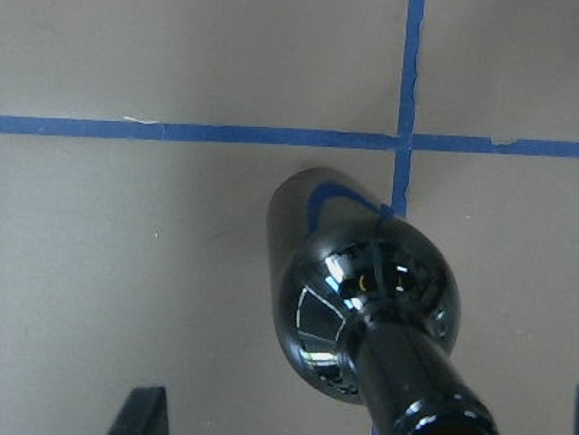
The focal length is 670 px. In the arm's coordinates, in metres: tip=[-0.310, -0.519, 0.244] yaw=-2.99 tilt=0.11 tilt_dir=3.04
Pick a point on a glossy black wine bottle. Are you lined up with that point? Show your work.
Glossy black wine bottle: at (363, 288)
Where the gripper would land: (326, 292)
Gap right in the picture ≈ 0.012 m
Gap up in the picture ≈ 0.002 m
Picture right, in the arm's axes = (cos(yaw), sin(yaw)) = (cos(-2.99), sin(-2.99)) = (-0.989, -0.151)
Picture up, in the arm's axes = (-sin(yaw), cos(yaw)) = (0.151, -0.989)
Move = gap right · picture right + gap up · picture up = 0.012 · (-0.989, -0.151) + 0.002 · (0.151, -0.989) = (-0.012, -0.004) m
Target = tip + move = (-0.310, -0.519) + (-0.012, -0.004) = (-0.322, -0.523) m
Distance to move = √((-0.012)² + (-0.004)²) = 0.013 m
Lined up (within 0.02 m)? 0.013 < 0.02, so yes
